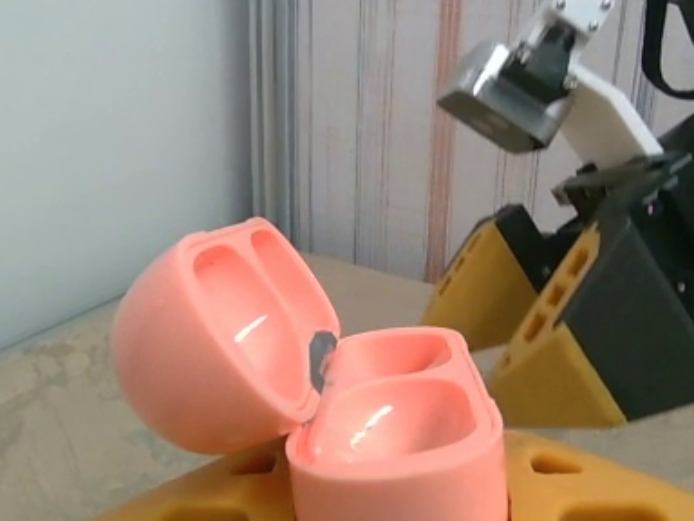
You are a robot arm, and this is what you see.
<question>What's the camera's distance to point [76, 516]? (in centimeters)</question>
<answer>48.6 cm</answer>
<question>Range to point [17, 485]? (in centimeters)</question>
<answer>51.5 cm</answer>
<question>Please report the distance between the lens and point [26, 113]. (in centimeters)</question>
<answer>73.4 cm</answer>
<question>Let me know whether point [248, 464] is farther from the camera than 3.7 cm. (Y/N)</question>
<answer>Y</answer>
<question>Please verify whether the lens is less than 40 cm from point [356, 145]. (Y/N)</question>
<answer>N</answer>
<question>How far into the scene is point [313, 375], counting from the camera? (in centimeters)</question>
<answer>7.8 cm</answer>
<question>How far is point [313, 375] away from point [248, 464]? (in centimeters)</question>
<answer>1.3 cm</answer>
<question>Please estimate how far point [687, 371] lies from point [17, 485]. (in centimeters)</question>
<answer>46.9 cm</answer>
